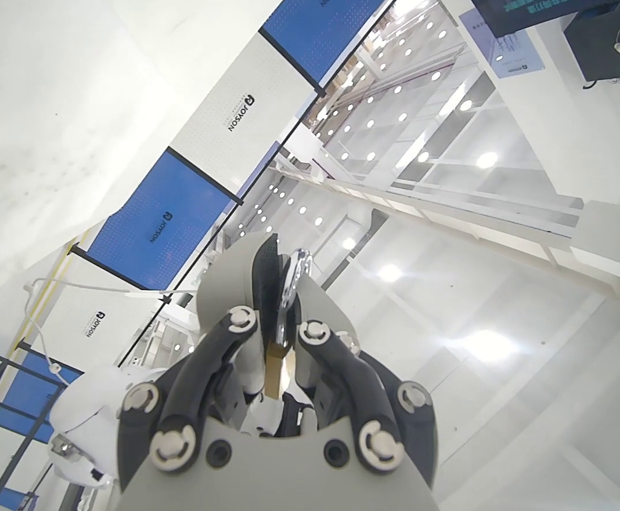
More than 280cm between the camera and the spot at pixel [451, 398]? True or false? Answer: true
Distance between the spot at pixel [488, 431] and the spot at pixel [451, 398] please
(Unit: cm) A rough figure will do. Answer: Roughly 86cm.
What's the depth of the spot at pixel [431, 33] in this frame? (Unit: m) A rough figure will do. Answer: Maybe 10.70m.
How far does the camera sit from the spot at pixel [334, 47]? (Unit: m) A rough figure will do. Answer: I'd say 2.63m.
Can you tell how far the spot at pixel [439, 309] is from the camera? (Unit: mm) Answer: Looks like 6885mm.
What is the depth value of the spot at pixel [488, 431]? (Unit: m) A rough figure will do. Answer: Maybe 5.16m.
